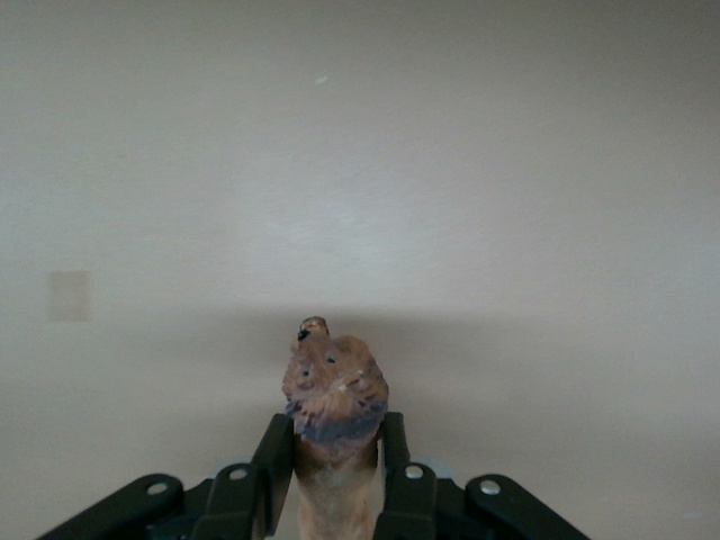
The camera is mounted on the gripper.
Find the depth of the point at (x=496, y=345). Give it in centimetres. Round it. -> 26 centimetres
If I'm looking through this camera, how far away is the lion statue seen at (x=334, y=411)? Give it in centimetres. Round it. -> 13 centimetres
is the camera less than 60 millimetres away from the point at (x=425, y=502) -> No
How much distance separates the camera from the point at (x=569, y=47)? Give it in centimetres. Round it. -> 26 centimetres
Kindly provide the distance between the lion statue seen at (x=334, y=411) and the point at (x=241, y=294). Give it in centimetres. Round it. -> 14 centimetres
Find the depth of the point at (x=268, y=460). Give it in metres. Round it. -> 0.13 metres
